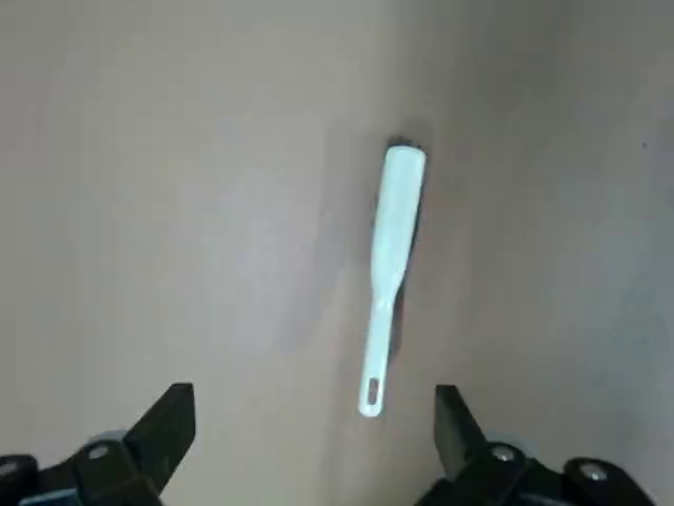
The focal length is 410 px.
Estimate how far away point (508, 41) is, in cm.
41.3
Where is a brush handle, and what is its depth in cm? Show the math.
Position in the image: (377, 345)
Endpoints: (369, 416), (383, 300)
Apparent size = sqrt((383 - 369)**2 + (416 - 300)**2) = 117 px
True size ~ 12.0 cm
Depth = focal length * true size / apparent size = 410 * 12.0 / 117 = 42.1 cm
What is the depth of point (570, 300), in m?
0.473
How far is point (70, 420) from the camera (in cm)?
54.3
